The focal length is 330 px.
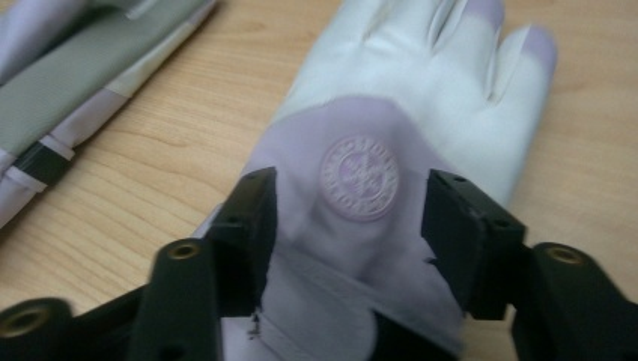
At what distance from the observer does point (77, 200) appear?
0.556ft

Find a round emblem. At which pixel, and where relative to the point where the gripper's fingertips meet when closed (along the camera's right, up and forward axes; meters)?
[360,176], offset (0.006, 0.008, 0.002)

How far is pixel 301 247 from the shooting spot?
0.096m

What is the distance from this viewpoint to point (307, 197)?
0.335 ft

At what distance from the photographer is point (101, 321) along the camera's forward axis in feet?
0.196

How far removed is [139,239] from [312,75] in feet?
0.369

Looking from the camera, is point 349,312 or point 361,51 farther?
point 361,51

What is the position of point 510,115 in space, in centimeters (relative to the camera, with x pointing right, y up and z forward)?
(7.3, 2.5, 12.3)

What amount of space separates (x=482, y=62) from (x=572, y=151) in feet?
0.204

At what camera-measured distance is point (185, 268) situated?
0.061 m

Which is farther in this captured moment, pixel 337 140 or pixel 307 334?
pixel 337 140

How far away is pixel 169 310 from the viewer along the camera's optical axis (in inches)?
2.00

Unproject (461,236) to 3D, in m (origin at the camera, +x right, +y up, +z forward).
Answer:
(0.034, -0.013, 0.077)

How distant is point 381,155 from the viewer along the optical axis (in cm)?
11.5

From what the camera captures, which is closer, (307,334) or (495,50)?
(307,334)

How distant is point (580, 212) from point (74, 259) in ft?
0.752

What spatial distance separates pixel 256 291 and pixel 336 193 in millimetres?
50

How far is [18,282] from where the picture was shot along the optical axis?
15.4cm
